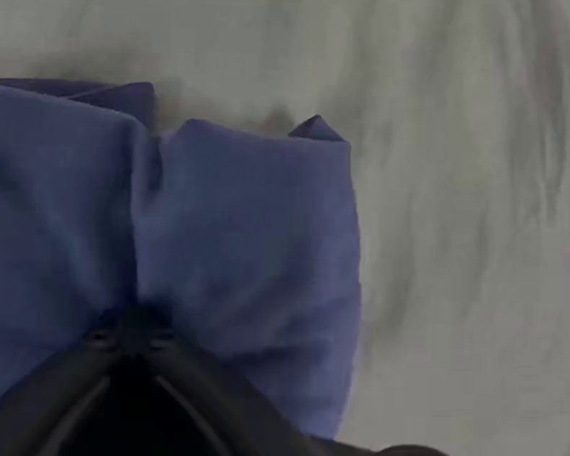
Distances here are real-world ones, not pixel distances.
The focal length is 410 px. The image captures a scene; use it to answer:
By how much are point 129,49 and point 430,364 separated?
0.14 m

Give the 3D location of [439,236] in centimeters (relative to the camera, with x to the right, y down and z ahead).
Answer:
(4.7, 0.4, 12.2)

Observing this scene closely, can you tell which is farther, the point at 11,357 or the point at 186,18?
the point at 186,18

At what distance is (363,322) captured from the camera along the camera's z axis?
0.12 meters

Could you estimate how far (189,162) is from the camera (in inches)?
4.15

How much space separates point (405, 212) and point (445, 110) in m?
0.04

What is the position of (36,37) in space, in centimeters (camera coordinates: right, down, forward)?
(-8.8, -6.9, 11.7)

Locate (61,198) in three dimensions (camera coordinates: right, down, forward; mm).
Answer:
(-64, -7, 105)

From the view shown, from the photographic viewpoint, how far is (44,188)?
0.344ft

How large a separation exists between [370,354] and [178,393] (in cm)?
6.1

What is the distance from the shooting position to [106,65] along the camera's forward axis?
11.9cm

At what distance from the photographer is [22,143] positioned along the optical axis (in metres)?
0.10

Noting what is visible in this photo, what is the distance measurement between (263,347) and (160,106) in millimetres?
77

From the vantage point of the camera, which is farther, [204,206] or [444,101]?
[444,101]

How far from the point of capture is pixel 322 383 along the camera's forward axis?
10.7 centimetres

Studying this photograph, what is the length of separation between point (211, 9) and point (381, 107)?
0.07 metres

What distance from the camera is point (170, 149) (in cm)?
10.6

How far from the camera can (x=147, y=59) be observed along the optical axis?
0.395 ft

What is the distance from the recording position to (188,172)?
10.5cm
